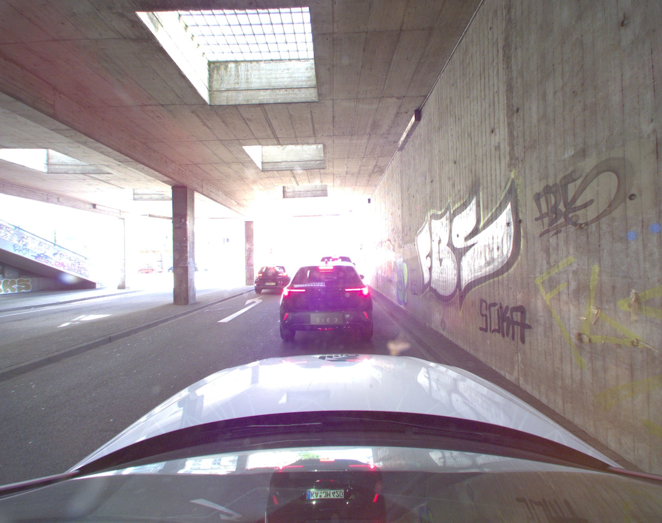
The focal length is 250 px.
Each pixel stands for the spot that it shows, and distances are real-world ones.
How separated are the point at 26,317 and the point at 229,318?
6684 mm

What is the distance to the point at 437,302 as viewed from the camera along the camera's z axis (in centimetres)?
497

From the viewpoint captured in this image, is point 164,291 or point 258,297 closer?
point 258,297

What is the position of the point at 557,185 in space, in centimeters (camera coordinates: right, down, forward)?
(200, -66, 224)

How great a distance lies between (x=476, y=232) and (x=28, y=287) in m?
21.5

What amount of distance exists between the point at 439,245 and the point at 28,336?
8.81 metres

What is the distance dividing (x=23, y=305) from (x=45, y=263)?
13.2ft

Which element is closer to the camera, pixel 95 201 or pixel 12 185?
pixel 12 185

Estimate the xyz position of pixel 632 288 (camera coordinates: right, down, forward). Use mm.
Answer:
(2051, 192, 1711)

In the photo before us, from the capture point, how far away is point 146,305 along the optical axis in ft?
30.0

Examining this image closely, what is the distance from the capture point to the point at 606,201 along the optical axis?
6.11ft

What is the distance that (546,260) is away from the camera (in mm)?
2405

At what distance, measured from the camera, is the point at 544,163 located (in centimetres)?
240

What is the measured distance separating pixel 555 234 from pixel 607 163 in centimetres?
65

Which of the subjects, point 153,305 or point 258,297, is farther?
point 258,297

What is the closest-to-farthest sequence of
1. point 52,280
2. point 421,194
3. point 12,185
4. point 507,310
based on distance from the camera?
point 507,310
point 421,194
point 12,185
point 52,280

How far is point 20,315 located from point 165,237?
4658cm

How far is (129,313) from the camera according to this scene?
23.6 ft

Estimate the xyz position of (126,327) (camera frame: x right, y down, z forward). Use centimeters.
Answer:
(-469, 149, 555)

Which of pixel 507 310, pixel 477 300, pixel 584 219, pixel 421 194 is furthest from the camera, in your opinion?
pixel 421 194

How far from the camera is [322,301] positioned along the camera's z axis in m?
4.54

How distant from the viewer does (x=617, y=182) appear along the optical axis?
5.87 feet

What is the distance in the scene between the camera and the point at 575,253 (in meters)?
2.11
